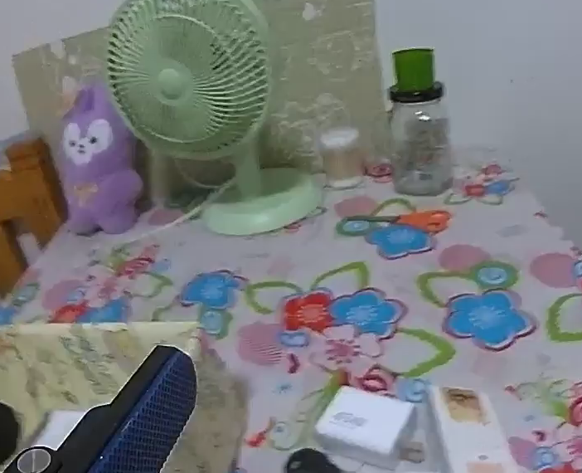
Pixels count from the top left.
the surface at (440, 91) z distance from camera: 592 mm
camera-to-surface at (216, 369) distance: 338 mm
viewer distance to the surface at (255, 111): 554 mm
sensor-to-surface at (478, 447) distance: 276 mm
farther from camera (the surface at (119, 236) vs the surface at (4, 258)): the surface at (4, 258)
